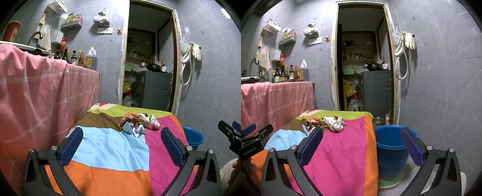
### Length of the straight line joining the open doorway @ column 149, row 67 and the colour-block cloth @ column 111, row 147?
roughly 157.2 centimeters

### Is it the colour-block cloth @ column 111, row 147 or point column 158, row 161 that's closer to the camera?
point column 158, row 161

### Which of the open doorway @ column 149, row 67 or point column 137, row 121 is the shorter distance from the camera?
point column 137, row 121

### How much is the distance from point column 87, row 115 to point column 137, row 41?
roughly 231.8 centimeters

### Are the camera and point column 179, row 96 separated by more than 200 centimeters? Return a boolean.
false

